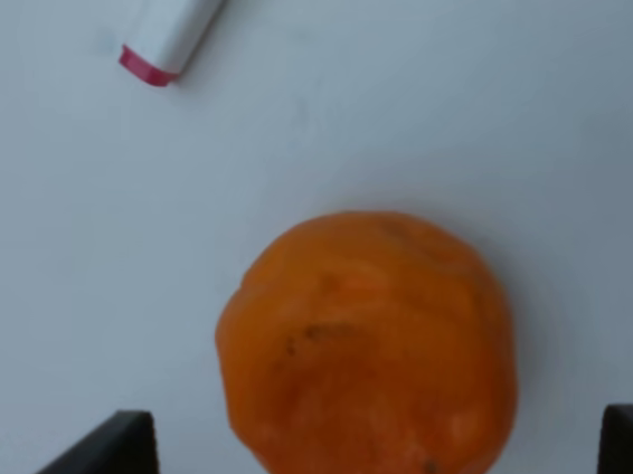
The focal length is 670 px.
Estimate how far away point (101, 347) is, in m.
0.211
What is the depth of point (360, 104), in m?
0.181
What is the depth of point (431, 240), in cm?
16.2
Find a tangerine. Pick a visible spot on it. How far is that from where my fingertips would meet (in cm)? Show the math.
Where the fingertips would meet: pixel (383, 444), depth ~ 12.0 cm
Tangerine: pixel (369, 362), depth ~ 14.3 cm
Ahead = object depth - fingertip depth = 14.3 - 12.0 = 2.3 cm
Right of the fingertips ~ -0.2 cm
Down from the fingertips ~ -1.1 cm
Distance = sqrt(ahead**2 + right**2 + down**2) = sqrt(2.3**2 + (-0.2)**2 + (-1.1)**2) = 2.6 cm
